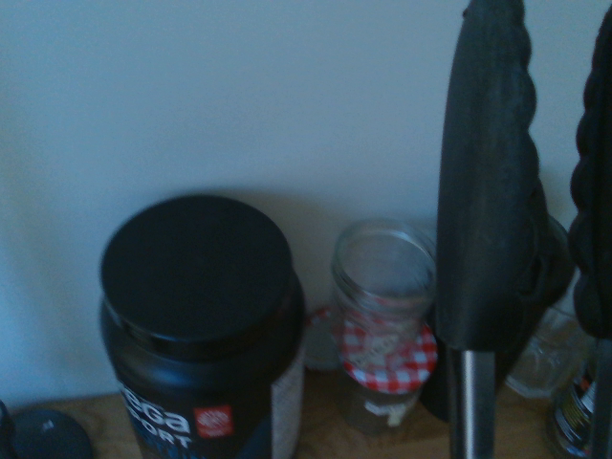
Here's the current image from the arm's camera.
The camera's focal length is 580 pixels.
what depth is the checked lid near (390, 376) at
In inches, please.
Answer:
18
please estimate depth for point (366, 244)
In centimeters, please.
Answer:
42
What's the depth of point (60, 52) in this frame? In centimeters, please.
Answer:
31
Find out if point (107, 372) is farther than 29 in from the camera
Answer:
nope
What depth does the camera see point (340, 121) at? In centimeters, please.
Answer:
37
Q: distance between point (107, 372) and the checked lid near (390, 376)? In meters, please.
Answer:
0.25
